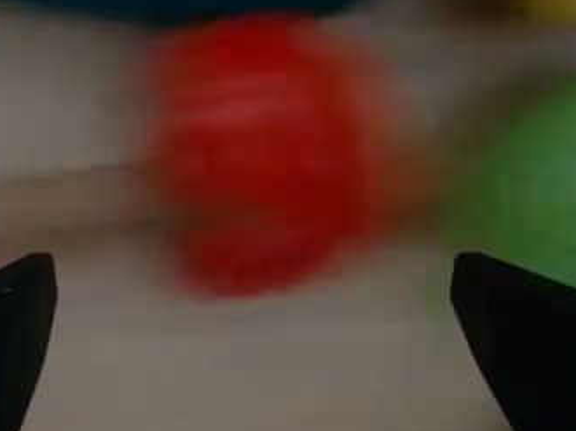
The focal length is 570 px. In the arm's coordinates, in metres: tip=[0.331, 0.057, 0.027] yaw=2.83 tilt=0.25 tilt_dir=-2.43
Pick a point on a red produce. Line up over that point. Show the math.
Red produce: at (266, 154)
Going straight down, the gripper lands at: (227, 241)
Offset right in the picture ≈ 0.001 m
Offset up in the picture ≈ 0.026 m
Picture right, in the arm's axes = (cos(yaw), sin(yaw)) = (cos(2.83), sin(2.83)) = (-0.952, 0.307)
Picture up, in the arm's axes = (-sin(yaw), cos(yaw)) = (-0.307, -0.952)
Move = offset right × picture right + offset up × picture up = 0.001 × (-0.952, 0.307) + 0.026 × (-0.307, -0.952) = (-0.009, -0.024) m
Target = tip + move = (0.331, 0.057) + (-0.009, -0.024) = (0.322, 0.033) m
Length of the move = √((-0.009)² + (-0.024)²) = 0.026 m
Lined up to begin with (within 0.02 m)? 0.026 ≥ 0.02, so no
